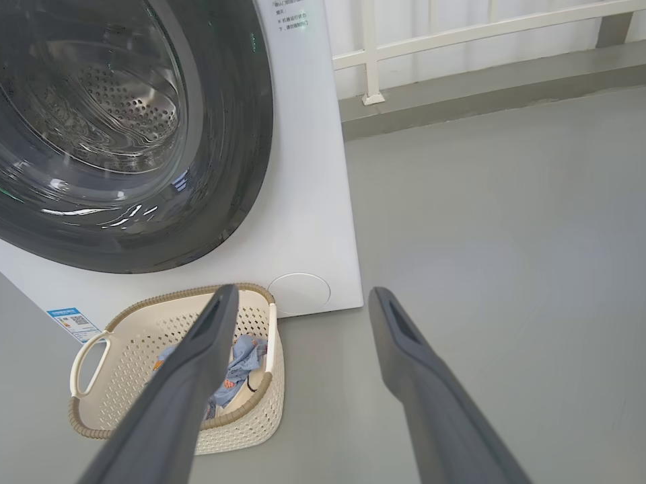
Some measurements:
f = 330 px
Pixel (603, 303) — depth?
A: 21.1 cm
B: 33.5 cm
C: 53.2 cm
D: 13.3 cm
C
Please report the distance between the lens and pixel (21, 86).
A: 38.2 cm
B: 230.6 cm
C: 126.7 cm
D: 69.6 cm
A
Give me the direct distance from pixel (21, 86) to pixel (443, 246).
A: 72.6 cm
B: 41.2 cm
A
